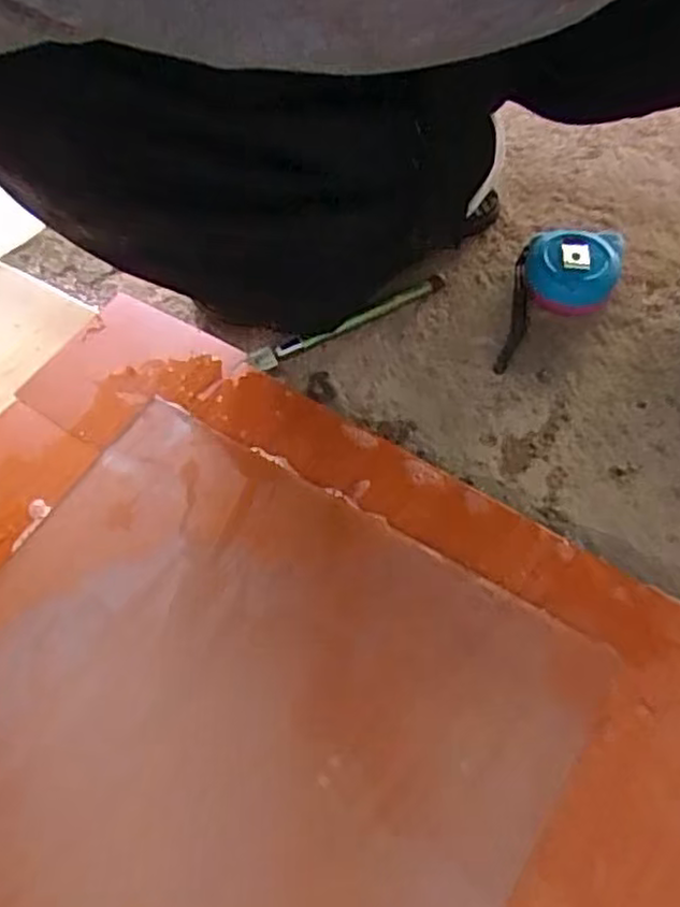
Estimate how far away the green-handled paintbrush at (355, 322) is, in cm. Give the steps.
Edge pixels: (251, 365), (445, 283)
Actual size across the view ≈ 15.7 cm
Size in pixels = √((445 - 251)² + (365 - 283)²) = 211 px
Focal length ≈ 740 px
Distance from the camera = focal length × actual size / size in pixels = 740 × 15.7 / 211 = 55.1 cm
